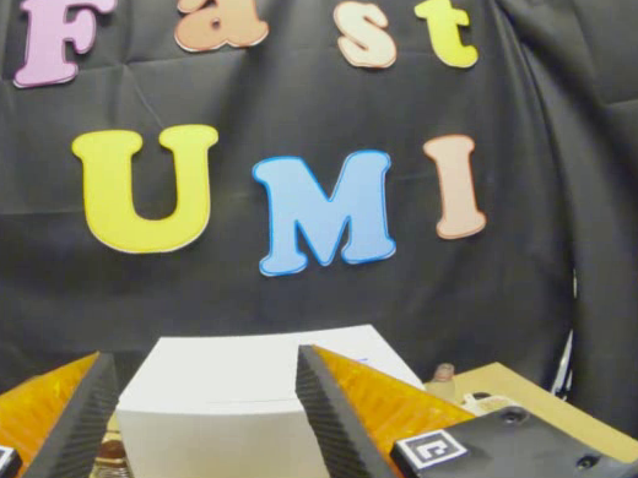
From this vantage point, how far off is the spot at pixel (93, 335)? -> I'd estimate 0.767 m.
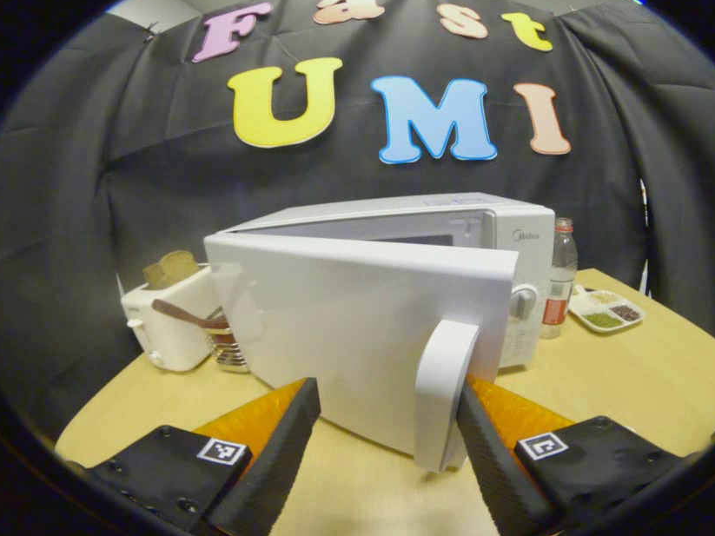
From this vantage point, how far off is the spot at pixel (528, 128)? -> I'd estimate 0.656 m.
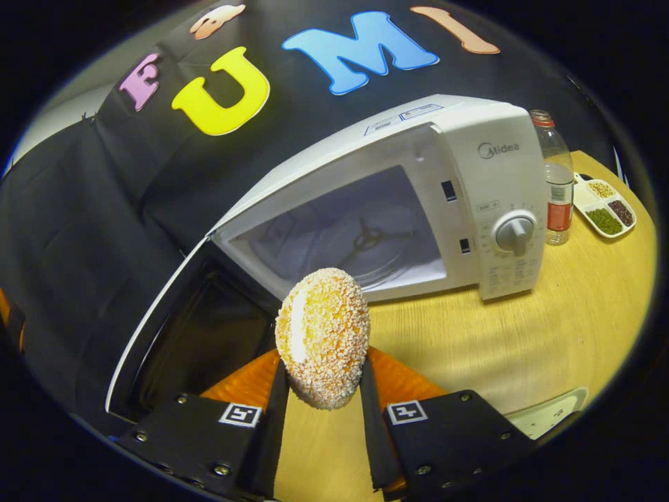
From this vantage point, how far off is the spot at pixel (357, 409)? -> I'd estimate 0.203 m.
